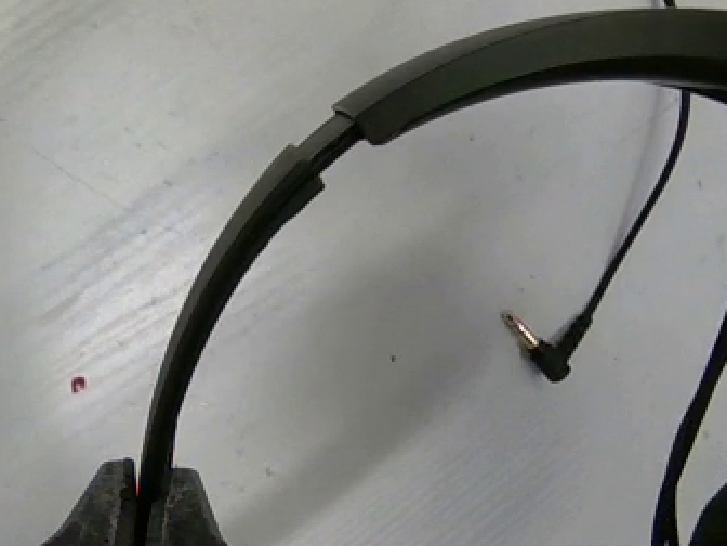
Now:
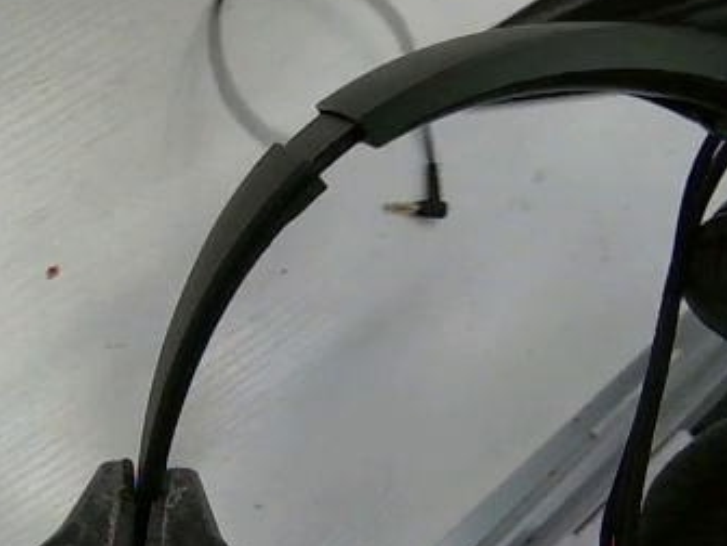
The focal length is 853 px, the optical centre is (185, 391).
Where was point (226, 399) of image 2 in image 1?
[301, 524]
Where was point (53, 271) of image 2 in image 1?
[78, 383]
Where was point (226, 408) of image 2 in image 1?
[300, 534]
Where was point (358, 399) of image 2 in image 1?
[471, 510]
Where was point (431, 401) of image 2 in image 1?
[566, 505]
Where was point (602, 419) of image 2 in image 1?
out of view
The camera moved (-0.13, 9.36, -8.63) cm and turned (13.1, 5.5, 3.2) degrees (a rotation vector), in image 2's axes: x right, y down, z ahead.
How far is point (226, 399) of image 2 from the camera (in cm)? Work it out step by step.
Same point in image 1: (301, 524)
Lens distortion: small
Without the rotation = (301, 524) rotated by (-13.1, -5.5, -3.2) degrees = (236, 728)
Disparity in y = 728 − 399 = 329 px
Pixels from centre = 728 − 391 = 337 px
Depth = (focal length × move down − pixels from centre × move ahead) ÷ disparity = (853 × 9.36 − 337 × (-8.63)) ÷ 329 = (7984.08 − (-2908.31)) ÷ 329 = 10892.39 ÷ 329 = 33.1 cm
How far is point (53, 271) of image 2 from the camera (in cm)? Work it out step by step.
Same point in image 1: (78, 383)
Lens distortion: small
Without the rotation = (78, 383) rotated by (-13.1, -5.5, -3.2) degrees = (-5, 591)
Disparity in y = 591 − 271 = 320 px
Pixels from centre = 591 − 391 = 200 px
Depth = (focal length × move down − pixels from centre × move ahead) ÷ disparity = (853 × 9.36 − 200 × (-8.63)) ÷ 320 = (7984.08 − (-1726)) ÷ 320 = 9710.08 ÷ 320 = 30.3 cm
